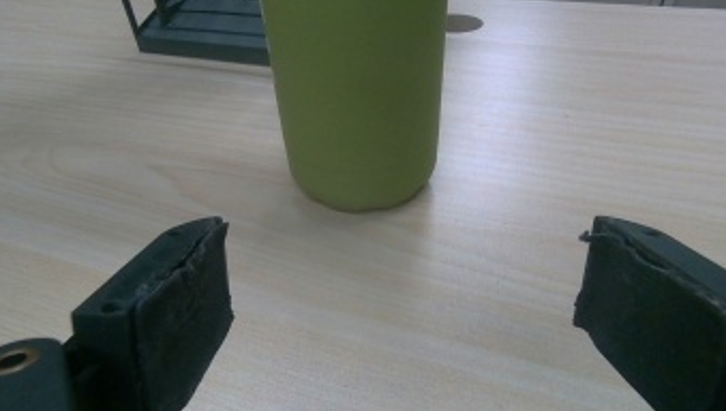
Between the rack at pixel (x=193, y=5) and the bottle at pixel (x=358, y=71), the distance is 0.286m.
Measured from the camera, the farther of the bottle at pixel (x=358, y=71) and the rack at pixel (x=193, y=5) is the rack.
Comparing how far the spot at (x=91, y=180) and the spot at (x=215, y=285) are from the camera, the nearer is the spot at (x=215, y=285).
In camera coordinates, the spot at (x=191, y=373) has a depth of 0.079m.
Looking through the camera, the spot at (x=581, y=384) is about 0.141m away.
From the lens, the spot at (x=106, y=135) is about 0.271m away.
